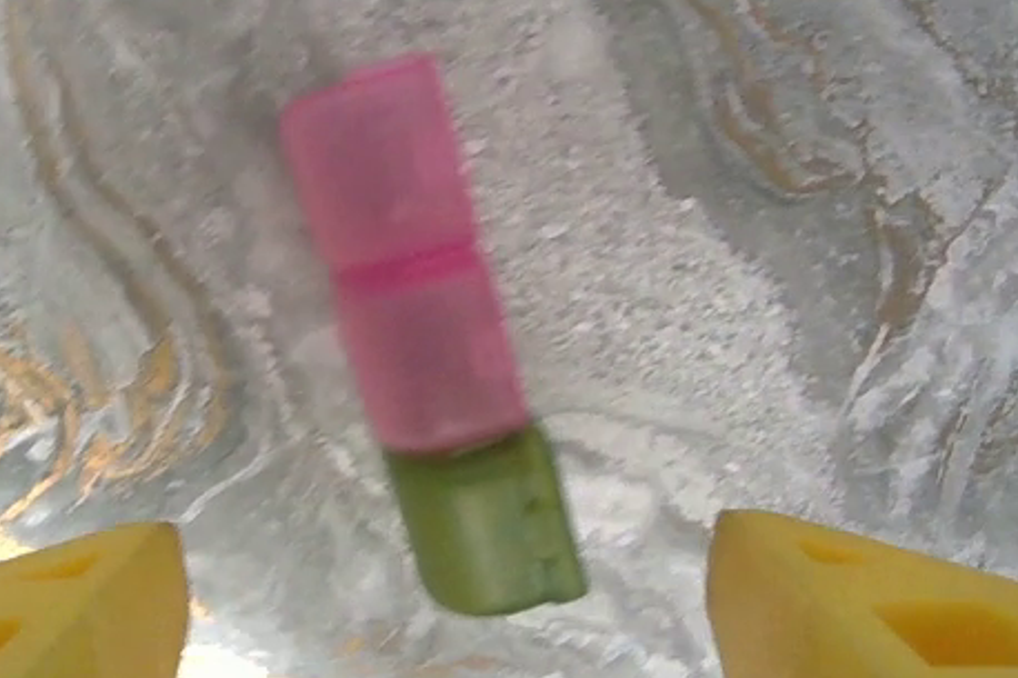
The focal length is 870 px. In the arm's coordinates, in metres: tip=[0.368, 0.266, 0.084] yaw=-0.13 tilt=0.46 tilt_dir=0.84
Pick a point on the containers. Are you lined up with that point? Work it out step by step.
Containers: pixel (403, 285)
Where the gripper would land: (356, 421)
Offset right in the picture ≈ 0.007 m
Offset up in the picture ≈ 0.023 m
Picture right, in the arm's axes = (cos(yaw), sin(yaw)) = (cos(-0.13), sin(-0.13)) = (0.992, -0.130)
Picture up, in the arm's axes = (-sin(yaw), cos(yaw)) = (0.130, 0.992)
Move = offset right * picture right + offset up * picture up = 0.007 * (0.992, -0.130) + 0.023 * (0.130, 0.992) = (0.010, 0.022) m
Goal = tip + move = (0.368, 0.266) + (0.010, 0.022) = (0.378, 0.288) m
Distance to move = sqrt(0.010^2 + 0.022^2) = 0.024 m
Lined up (within 0.02 m)? 0.024 >= 0.02, so no
